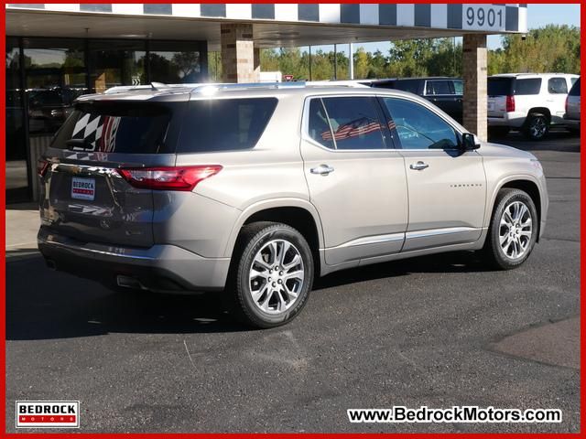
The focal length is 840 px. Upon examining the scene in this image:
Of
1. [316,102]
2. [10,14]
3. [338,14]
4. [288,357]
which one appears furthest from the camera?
[338,14]

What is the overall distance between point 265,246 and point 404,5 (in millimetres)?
8849

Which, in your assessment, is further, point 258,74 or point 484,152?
point 258,74

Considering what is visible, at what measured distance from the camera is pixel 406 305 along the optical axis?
684 centimetres

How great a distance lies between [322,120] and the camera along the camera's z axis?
6.68 metres

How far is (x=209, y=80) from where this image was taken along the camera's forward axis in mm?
16266

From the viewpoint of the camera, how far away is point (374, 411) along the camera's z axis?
15.2 ft

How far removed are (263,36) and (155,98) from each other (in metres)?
10.0

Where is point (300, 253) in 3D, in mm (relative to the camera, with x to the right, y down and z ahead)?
(59, 260, 6391)

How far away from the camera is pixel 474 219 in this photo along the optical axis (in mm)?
7617

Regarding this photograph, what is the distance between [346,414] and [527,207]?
13.7ft

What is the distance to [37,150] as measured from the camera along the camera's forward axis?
1375 cm

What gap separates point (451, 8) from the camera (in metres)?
15.1

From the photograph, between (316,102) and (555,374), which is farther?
(316,102)

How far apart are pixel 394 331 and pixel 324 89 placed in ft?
6.73

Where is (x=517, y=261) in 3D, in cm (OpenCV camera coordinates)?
(213, 40, 801)

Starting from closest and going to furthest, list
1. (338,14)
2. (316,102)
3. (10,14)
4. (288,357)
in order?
(288,357)
(316,102)
(10,14)
(338,14)

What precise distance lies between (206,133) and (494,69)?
3922 cm

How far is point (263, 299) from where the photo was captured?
6230 mm

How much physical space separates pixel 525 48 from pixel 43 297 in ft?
126

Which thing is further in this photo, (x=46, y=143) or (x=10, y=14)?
(x=46, y=143)

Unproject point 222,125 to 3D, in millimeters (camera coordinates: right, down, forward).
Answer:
(-513, -679, 6105)

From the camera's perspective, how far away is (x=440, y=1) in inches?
575
